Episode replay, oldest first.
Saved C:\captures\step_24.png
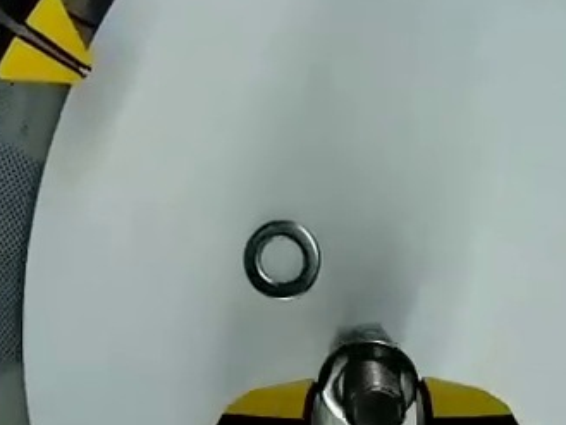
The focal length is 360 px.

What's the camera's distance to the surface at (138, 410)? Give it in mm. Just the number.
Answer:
174
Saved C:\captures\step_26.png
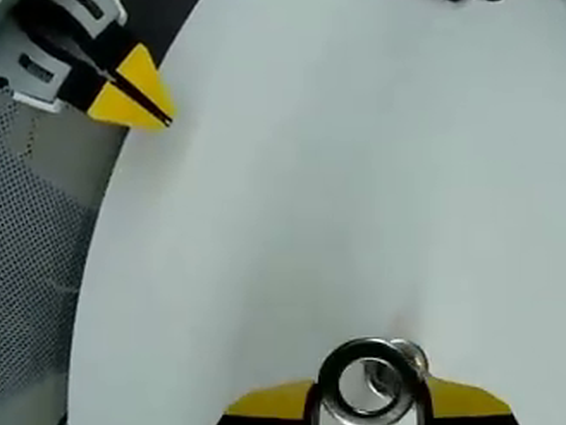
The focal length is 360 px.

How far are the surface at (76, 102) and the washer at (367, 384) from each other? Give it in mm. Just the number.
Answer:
231
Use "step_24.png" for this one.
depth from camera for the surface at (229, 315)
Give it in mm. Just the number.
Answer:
170
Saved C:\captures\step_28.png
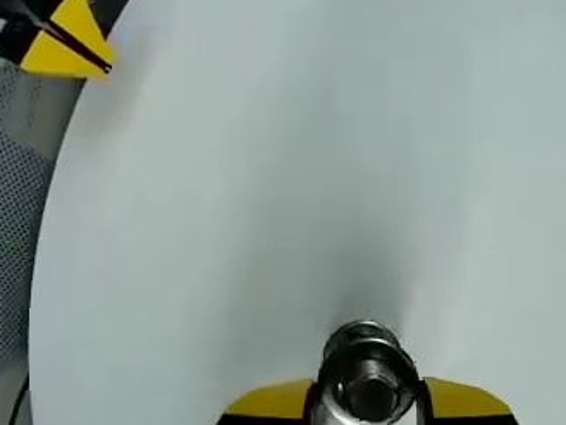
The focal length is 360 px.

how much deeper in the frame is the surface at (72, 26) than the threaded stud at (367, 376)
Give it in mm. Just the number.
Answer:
28
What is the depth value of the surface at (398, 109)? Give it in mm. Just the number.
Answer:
182
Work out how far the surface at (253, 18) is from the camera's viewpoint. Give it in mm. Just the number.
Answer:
207
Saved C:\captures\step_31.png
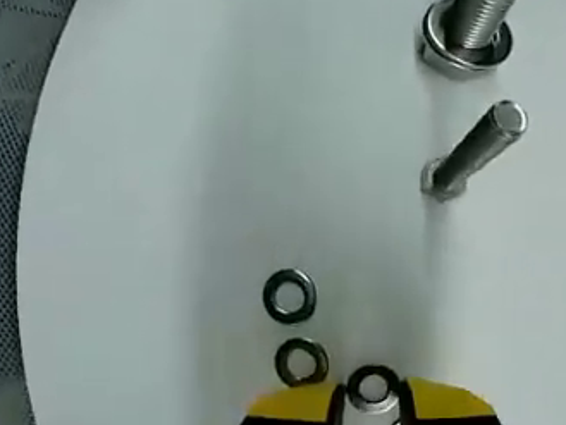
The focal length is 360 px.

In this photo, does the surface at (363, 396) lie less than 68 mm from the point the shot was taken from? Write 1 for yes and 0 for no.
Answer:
0
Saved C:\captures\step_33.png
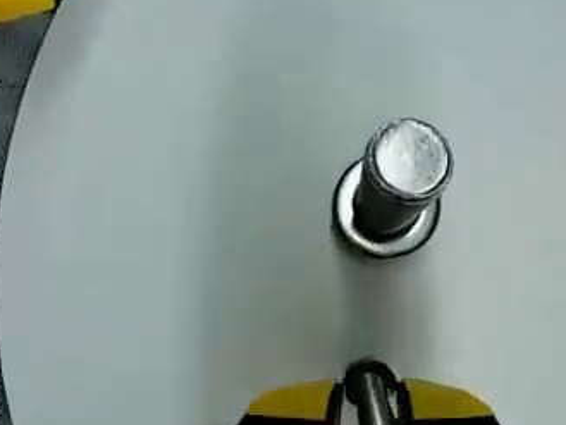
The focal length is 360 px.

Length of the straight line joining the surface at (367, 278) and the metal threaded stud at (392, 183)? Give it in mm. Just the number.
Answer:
69
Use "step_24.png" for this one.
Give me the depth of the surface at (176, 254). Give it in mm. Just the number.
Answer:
180
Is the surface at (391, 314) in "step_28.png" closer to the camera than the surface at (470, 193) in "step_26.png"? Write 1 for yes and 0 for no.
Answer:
1
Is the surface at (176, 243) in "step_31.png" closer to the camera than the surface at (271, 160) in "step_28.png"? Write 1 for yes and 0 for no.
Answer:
1
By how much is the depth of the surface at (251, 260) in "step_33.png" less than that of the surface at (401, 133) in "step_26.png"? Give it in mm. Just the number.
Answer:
90
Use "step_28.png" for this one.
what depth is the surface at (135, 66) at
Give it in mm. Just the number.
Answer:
217
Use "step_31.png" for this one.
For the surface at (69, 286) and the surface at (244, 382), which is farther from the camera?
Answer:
surface at (69, 286)
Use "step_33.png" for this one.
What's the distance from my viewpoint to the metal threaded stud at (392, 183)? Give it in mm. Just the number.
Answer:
69
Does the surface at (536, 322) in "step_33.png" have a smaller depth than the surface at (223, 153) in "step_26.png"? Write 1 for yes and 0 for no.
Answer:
1
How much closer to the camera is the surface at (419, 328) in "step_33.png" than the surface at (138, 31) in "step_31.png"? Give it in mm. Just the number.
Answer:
38
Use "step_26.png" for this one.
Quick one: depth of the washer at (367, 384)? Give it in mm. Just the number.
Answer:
193
